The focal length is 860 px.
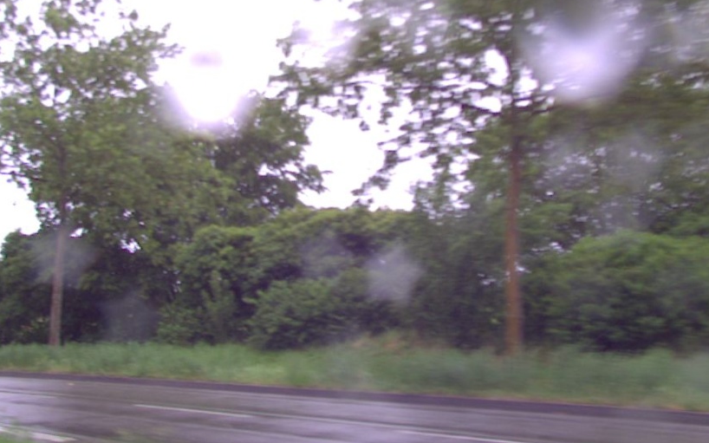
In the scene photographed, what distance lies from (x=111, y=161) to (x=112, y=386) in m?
6.09

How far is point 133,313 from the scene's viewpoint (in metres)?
45.5

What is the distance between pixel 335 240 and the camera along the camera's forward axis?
3180cm

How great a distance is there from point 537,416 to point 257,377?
293 inches

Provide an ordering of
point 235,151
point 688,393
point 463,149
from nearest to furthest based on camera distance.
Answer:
point 688,393
point 463,149
point 235,151

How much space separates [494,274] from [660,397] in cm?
1269

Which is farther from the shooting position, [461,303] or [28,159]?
[28,159]

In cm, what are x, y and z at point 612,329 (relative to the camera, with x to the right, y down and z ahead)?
(640, 261, 2128)

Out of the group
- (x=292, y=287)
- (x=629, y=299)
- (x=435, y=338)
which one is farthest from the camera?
(x=292, y=287)

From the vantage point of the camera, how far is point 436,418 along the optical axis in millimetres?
14841

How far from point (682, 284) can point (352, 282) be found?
1147 centimetres

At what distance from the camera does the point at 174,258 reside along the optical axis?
3607 cm

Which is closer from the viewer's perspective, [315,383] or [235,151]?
[315,383]

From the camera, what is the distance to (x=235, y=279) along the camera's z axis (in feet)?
111

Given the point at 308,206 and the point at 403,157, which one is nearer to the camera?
the point at 403,157

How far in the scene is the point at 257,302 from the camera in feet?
102

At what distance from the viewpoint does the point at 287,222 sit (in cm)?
3441

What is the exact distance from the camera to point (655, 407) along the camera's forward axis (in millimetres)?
12029

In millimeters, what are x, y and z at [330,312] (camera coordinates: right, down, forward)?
(-783, 2949, 28471)

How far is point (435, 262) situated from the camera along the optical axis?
87.6 ft

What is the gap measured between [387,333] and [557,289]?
670 centimetres

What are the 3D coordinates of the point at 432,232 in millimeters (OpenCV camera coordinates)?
(2206, 334, 24231)

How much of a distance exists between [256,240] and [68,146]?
986 centimetres
